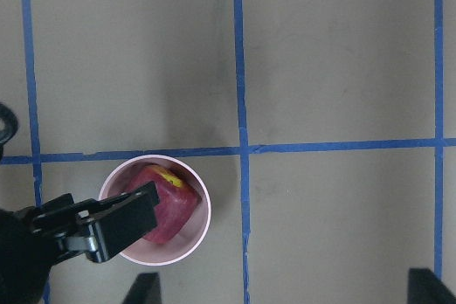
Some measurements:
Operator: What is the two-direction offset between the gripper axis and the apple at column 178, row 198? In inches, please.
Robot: It's 3.7 inches left and 1.6 inches down in the gripper's frame.
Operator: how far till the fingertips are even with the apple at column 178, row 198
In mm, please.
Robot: Around 276 millimeters forward.
